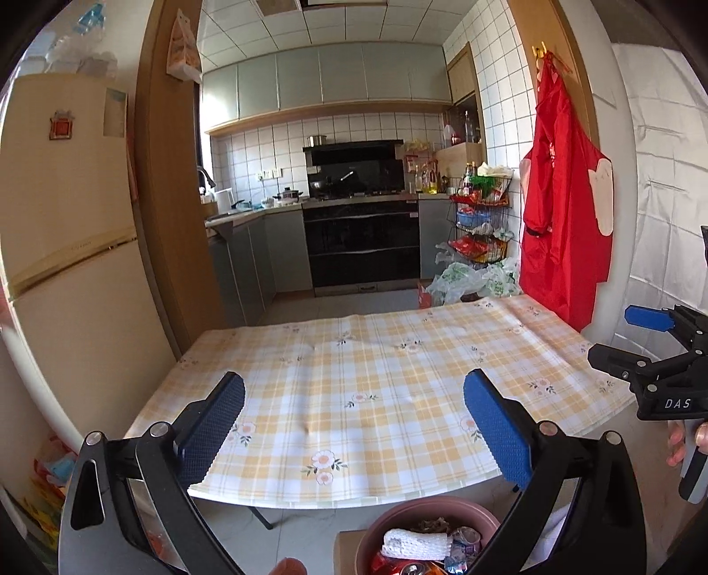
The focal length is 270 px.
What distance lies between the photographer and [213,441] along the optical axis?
79mm

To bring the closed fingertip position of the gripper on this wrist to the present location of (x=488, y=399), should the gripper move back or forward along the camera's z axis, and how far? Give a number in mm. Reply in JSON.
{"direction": "back", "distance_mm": 44}

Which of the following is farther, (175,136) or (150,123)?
(175,136)

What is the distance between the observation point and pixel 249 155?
2.308 meters

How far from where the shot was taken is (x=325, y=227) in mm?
2068

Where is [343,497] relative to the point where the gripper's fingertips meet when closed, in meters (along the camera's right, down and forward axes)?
(-0.012, 0.264, 0.187)

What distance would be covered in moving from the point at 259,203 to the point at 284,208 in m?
0.673

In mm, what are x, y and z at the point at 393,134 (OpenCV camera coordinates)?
(393, -1526, 2271)

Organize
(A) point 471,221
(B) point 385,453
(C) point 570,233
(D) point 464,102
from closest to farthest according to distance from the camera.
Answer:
(B) point 385,453 < (C) point 570,233 < (A) point 471,221 < (D) point 464,102

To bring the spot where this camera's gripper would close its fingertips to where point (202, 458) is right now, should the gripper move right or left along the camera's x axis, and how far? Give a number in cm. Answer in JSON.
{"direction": "left", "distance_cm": 5.1}

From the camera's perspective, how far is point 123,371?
511mm

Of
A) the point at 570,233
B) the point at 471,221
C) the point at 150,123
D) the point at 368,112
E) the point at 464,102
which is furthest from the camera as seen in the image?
the point at 368,112

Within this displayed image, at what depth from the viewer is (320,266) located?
2.200 metres

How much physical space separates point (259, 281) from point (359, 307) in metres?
0.764

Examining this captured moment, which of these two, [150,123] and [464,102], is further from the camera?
[464,102]

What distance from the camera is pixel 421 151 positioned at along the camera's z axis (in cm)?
223.9

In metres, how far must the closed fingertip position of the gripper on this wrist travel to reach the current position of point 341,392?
0.449

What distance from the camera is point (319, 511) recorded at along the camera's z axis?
0.665 m

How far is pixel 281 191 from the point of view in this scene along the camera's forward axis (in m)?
2.457

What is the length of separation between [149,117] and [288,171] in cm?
198.2

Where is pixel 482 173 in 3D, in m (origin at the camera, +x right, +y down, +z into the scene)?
(0.761, -0.700, 1.342)

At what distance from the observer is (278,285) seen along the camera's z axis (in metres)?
2.232

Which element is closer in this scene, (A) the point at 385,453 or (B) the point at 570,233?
(A) the point at 385,453

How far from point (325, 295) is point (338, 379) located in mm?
1722

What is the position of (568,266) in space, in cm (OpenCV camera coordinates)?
(72.3, -9.2, 69.4)

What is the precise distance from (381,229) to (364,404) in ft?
5.760

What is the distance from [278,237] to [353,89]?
4.709 feet
